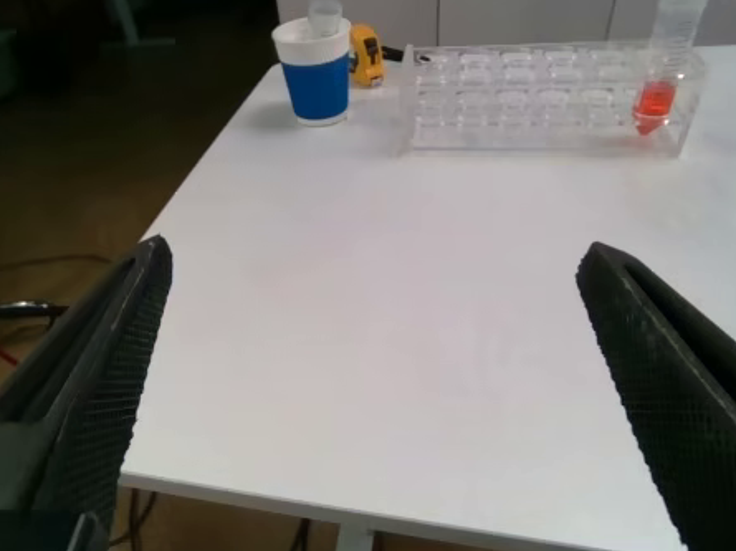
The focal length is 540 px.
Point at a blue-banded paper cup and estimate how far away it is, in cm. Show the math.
Location: (313, 57)
Opposite edges: (283, 71), (348, 71)
Size in pixels = 348 - 283 = 65 px
Real size ≈ 6.4 cm
Depth = focal length · real size / size in pixels = 540 · 6.4 / 65 = 53.2 cm
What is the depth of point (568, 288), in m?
0.344
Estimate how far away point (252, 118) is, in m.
0.594
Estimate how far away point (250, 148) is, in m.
0.541
